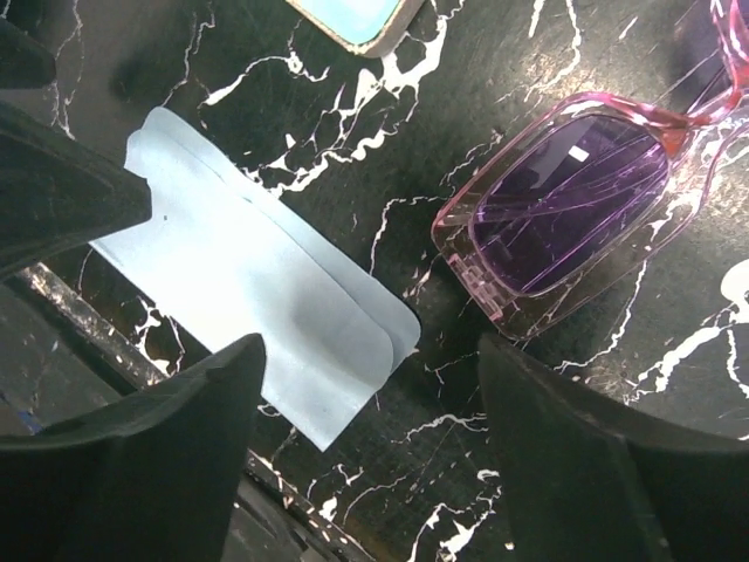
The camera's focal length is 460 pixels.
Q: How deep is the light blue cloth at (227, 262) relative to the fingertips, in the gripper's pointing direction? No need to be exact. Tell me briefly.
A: 4 cm more.
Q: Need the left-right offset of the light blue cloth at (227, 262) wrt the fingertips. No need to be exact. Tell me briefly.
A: Should be 6 cm left.
